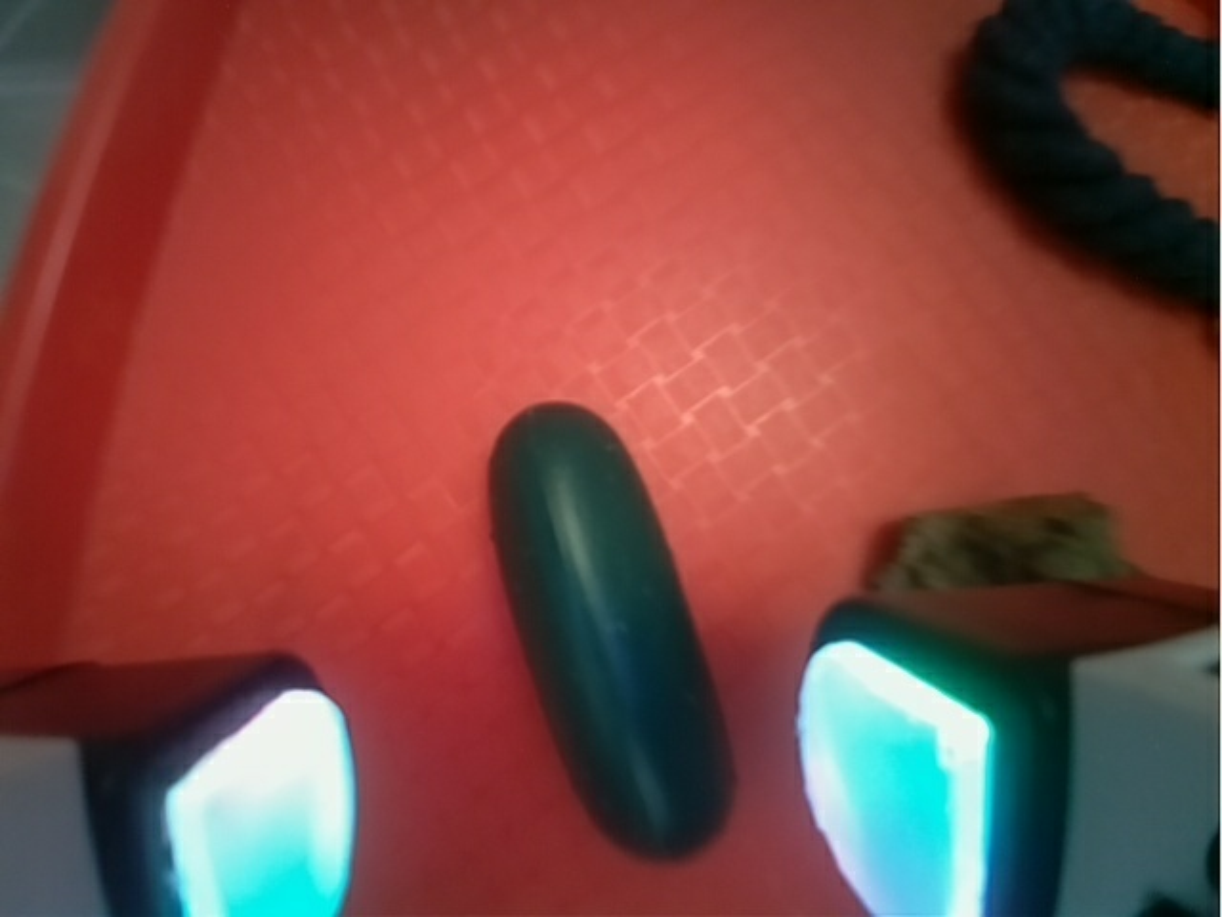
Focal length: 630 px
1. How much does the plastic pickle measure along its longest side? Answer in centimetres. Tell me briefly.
About 6.9 cm, I think.
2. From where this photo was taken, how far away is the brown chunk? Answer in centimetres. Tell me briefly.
About 9.0 cm from the camera.
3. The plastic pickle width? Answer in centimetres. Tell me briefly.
roughly 2.4 cm
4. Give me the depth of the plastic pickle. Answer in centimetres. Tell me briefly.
It's roughly 8.5 cm from the lens.
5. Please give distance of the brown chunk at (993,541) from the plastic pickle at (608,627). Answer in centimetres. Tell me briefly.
It comes to 5.8 cm.
